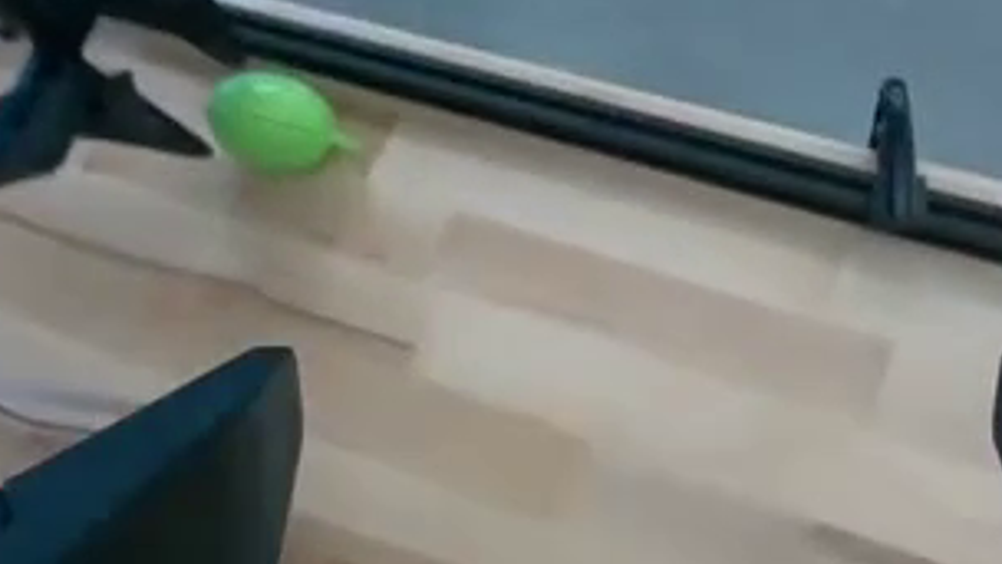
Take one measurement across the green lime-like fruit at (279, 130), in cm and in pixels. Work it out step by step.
True span: about 5.9 cm
Edges: (252, 70), (299, 172)
Apparent span = sqrt((299 - 252)^2 + (172 - 70)^2) = 112 px
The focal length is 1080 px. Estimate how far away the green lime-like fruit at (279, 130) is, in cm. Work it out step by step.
Distance = focal length * true span / apparent span = 1080 * 5.9 / 112 = 56.9 cm
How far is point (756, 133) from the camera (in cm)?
53.4
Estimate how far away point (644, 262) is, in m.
0.52
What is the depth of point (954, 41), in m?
1.56
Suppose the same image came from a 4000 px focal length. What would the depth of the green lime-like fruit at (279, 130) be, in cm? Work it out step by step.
Distance = focal length * true span / apparent span = 4000 * 5.9 / 112 = 210.7 cm
